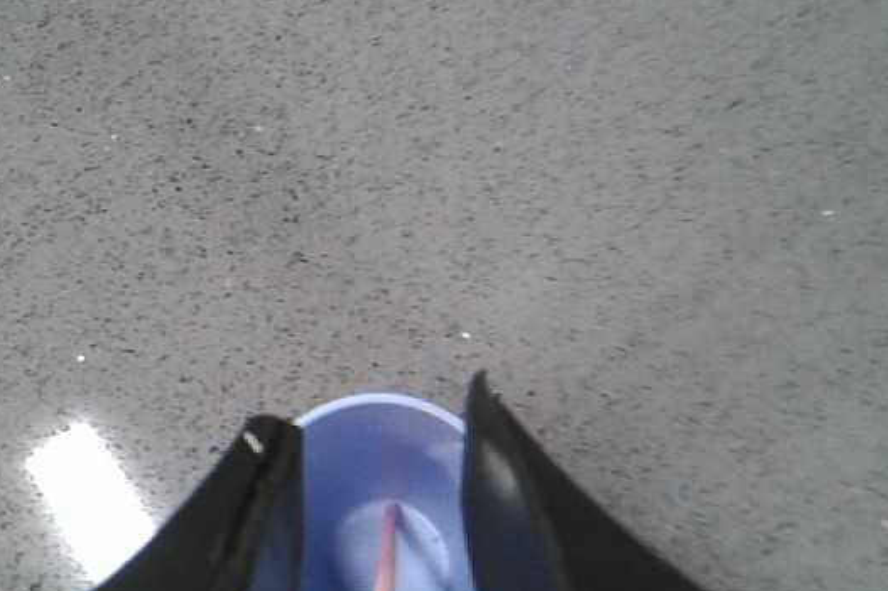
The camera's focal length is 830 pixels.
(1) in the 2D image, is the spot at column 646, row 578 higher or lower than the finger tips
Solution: lower
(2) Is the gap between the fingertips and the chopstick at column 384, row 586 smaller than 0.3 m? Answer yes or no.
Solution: yes
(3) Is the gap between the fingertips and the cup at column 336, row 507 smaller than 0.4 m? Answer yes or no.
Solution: yes
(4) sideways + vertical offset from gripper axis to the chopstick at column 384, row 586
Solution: 0.003 m to the right, 0.132 m down
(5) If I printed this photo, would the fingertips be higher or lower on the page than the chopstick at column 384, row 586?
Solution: higher
